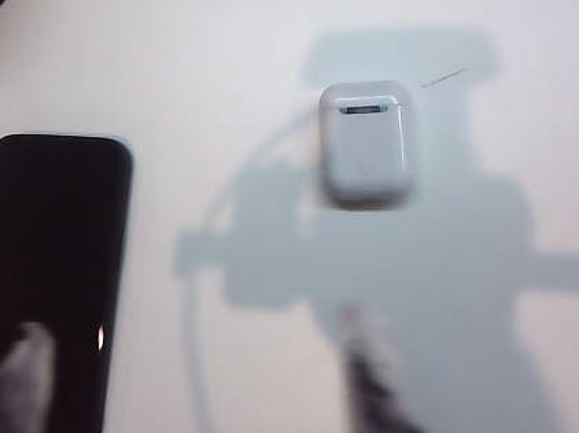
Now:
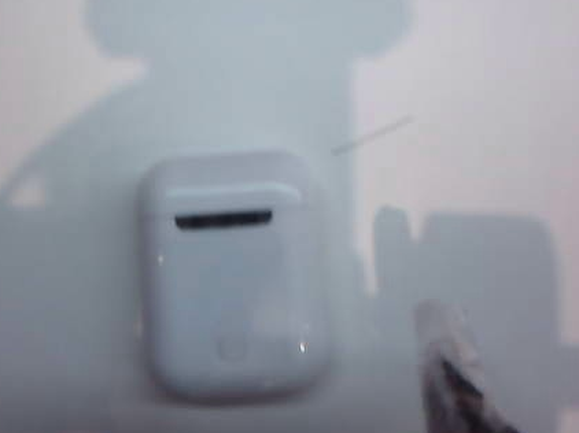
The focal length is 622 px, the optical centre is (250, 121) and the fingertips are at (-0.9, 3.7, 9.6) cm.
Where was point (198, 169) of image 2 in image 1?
[349, 87]
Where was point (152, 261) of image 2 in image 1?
[326, 128]
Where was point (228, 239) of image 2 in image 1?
[365, 118]
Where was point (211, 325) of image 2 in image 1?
[356, 157]
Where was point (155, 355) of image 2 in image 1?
[329, 174]
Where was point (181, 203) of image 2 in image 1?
[341, 101]
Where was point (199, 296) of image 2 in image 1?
[350, 144]
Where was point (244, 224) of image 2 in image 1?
[373, 112]
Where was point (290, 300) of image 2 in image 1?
[395, 146]
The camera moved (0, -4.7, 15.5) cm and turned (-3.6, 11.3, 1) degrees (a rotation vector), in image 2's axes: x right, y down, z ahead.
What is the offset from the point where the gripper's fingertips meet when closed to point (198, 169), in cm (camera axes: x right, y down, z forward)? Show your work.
Same point in image 1: (349, 87)
Lens distortion: small
With the camera's turn undone = (349, 87) rotated by (3.6, -11.3, -1) degrees = (225, 47)
Disparity in y = 47 - 169 = -122 px
Pixels from centre = 47 - 121 = -74 px
Depth = (focal length × move down - pixels from centre × move ahead) / disparity = (622 × (-4.7) - (-74) × 15.5) / (-122) = (-2923.4 - (-1147)) / (-122) = -1776.4 / (-122) = 14.6 cm
Right of the camera = (x - centre x) × depth / focal length = (198 - 250) × 14.6 / 622 = -1.2 cm
Down from the camera = (y - centre y) × depth / focal length = (169 - 121) × 14.6 / 622 = 1.1 cm
Offset = (right, down, depth) - fingertips = (-1.2, 1.1, 14.6) - (-0.9, 3.7, 9.6) = (-0.3, -2.6, 5.0) cm
Is that point where the fingertips would close? no
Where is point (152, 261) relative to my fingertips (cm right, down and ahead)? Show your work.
Same point in image 1: (326, 128)
Lens distortion: small
With the camera's turn undone = (326, 128) rotated by (3.6, -11.3, -1) degrees = (203, 89)
Disparity in y = 89 - 261 = -172 px
Pixels from centre = 89 - 121 = -32 px
Depth = (focal length × move down - pixels from centre × move ahead) / disparity = (622 × (-4.7) - (-32) × 15.5) / (-172) = (-2923.4 - (-496)) / (-172) = -2427.4 / (-172) = 14.1 cm
Right of the camera = (x - centre x) × depth / focal length = (152 - 250) × 14.1 / 622 = -2.2 cm
Down from the camera = (y - centre y) × depth / focal length = (261 - 121) × 14.1 / 622 = 3.2 cm
Offset = (right, down, depth) - fingertips = (-2.2, 3.2, 14.1) - (-0.9, 3.7, 9.6) = (-1.3, -0.5, 4.5) cm
Is that point where the fingertips would close? no
